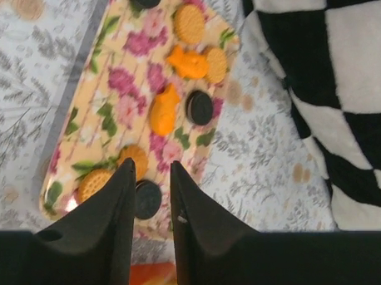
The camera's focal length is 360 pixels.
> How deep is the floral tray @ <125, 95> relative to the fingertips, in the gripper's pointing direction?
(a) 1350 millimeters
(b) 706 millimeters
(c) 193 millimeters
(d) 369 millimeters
c
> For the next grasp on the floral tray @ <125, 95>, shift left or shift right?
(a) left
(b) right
a
